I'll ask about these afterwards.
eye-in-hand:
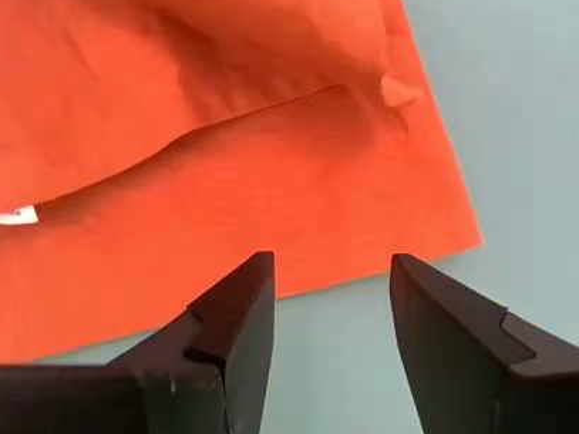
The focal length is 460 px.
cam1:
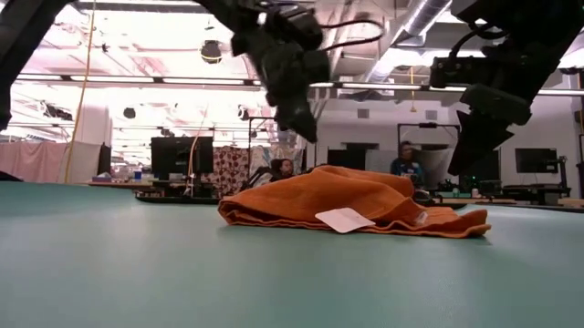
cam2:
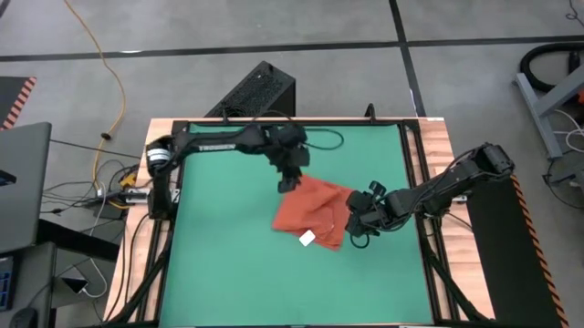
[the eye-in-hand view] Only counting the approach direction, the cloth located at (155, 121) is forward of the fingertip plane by 8.1 cm.
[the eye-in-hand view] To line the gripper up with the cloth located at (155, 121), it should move 6.2 cm left and 2.0 cm up.
